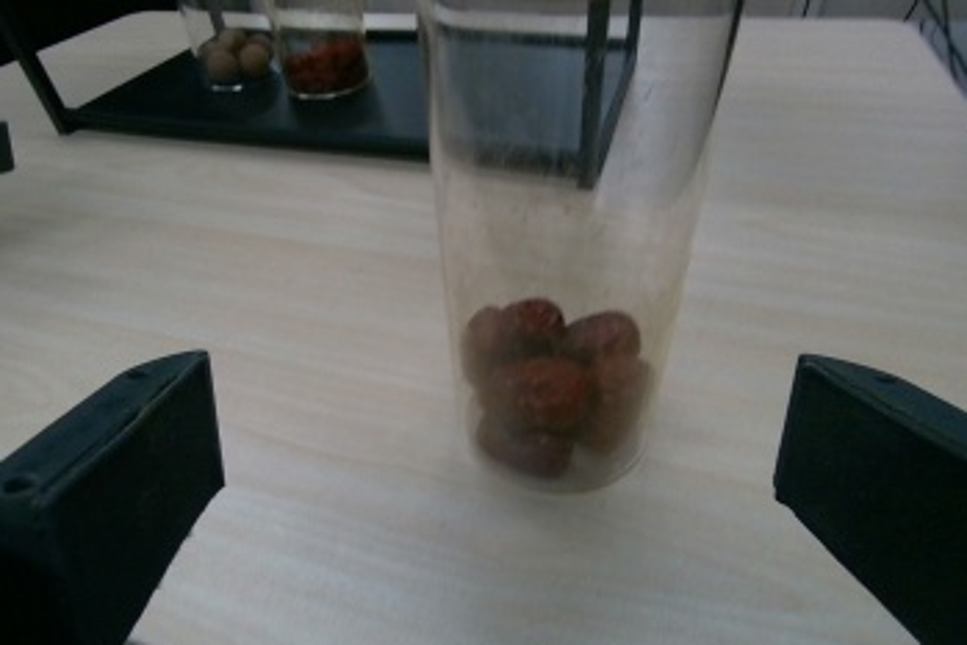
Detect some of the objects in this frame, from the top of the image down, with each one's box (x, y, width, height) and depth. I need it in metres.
- clear plastic cup: [418, 0, 322, 490], 0.120 m
- clear plastic cup: [272, 0, 99, 100], 0.407 m
- clear plastic cup: [177, 0, 100, 91], 0.435 m
- brown nut: [216, 28, 31, 25], 0.435 m
- brown nut: [238, 42, 31, 36], 0.449 m
- brown nut: [202, 47, 39, 36], 0.444 m
- brown nut: [502, 296, 63, 61], 0.148 m
- brown nut: [560, 310, 80, 53], 0.148 m
- brown nut: [582, 354, 66, 100], 0.160 m
- brown nut: [479, 357, 114, 75], 0.162 m
- brown nut: [477, 418, 97, 61], 0.178 m

